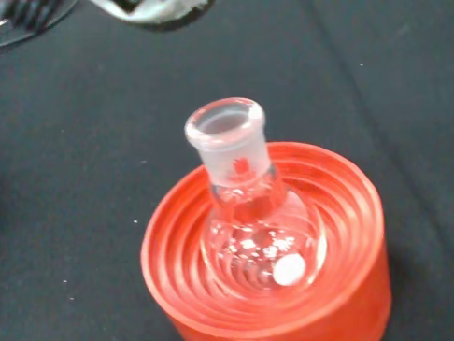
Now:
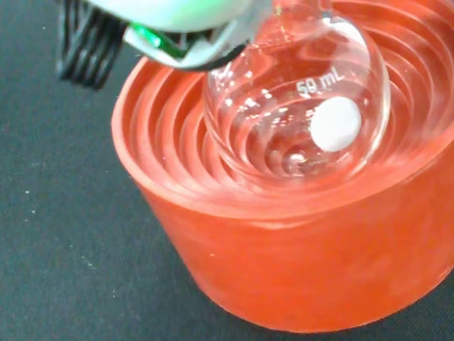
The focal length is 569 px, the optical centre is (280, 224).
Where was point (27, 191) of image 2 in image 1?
[64, 281]
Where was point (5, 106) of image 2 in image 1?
[38, 204]
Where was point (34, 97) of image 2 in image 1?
[61, 197]
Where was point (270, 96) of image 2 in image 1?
[247, 247]
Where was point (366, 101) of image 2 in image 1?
[309, 250]
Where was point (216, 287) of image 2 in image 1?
out of view
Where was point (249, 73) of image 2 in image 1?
[231, 232]
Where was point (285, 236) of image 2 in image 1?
out of view
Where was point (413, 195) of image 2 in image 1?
[336, 320]
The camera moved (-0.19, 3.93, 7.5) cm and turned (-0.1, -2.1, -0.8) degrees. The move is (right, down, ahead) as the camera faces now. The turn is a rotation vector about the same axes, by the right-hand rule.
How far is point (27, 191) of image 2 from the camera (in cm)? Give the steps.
In image 1: (64, 281)
Lens distortion: small
With the camera's turn undone = (64, 281) rotated by (0.1, 2.1, 0.8) degrees = (87, 276)
Disparity in y = 276 - 191 = 85 px
Pixels from centre = 276 - 224 = 52 px
Depth = (focal length * move down - pixels from centre * move ahead) / disparity = (569 * 3.93 - 52 * 7.5) / 85 = (2236.17 - 390) / 85 = 1846.17 / 85 = 21.7 cm
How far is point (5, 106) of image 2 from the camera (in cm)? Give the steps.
In image 1: (38, 204)
Lens distortion: small
With the camera's turn undone = (38, 204) rotated by (0.1, 2.1, 0.8) degrees = (63, 200)
Disparity in y = 200 - 106 = 94 px
Pixels from centre = 200 - 224 = -24 px
Depth = (focal length * move down - pixels from centre * move ahead) / disparity = (569 * 3.93 - (-24) * 7.5) / 94 = (2236.17 - (-180)) / 94 = 2416.17 / 94 = 25.7 cm
